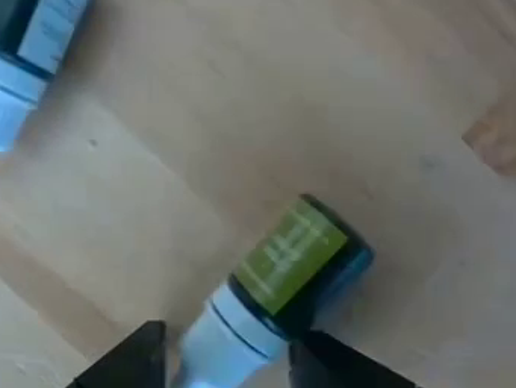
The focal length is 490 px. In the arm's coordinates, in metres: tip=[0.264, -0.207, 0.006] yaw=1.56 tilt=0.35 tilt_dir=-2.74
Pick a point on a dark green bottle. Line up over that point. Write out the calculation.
Dark green bottle: pixel (9, 50)
Where the gripper would land: (232, 346)
Offset right in the picture ≈ -0.045 m
Offset up in the picture ≈ 0.062 m
Picture right, in the arm's axes = (cos(yaw), sin(yaw)) = (cos(1.56), sin(1.56)) = (0.011, 1.000)
Picture up, in the arm's axes = (-sin(yaw), cos(yaw)) = (-1.000, 0.011)
Move = offset right × picture right + offset up × picture up = -0.045 × (0.011, 1.000) + 0.062 × (-1.000, 0.011) = (-0.062, -0.044) m
New position = tip + move = (0.264, -0.207) + (-0.062, -0.044) = (0.202, -0.251) m
Distance to move = √((-0.062)² + (-0.044)²) = 0.076 m
Already lined up (within 0.02 m)? 0.076 ≥ 0.02, so no
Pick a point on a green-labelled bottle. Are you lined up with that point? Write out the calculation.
Green-labelled bottle: pixel (288, 270)
Where the gripper would land: (232, 346)
Offset right in the picture ≈ 0.011 m
Offset up in the picture ≈ 0.018 m
Picture right, in the arm's axes = (cos(yaw), sin(yaw)) = (cos(1.56), sin(1.56)) = (0.011, 1.000)
Picture up, in the arm's axes = (-sin(yaw), cos(yaw)) = (-1.000, 0.011)
Move = offset right × picture right + offset up × picture up = 0.011 × (0.011, 1.000) + 0.018 × (-1.000, 0.011) = (-0.018, 0.011) m
New position = tip + move = (0.264, -0.207) + (-0.018, 0.011) = (0.246, -0.196) m
Distance to move = √((-0.018)² + 0.011²) = 0.021 m
Lined up (within 0.02 m)? 0.021 ≥ 0.02, so no
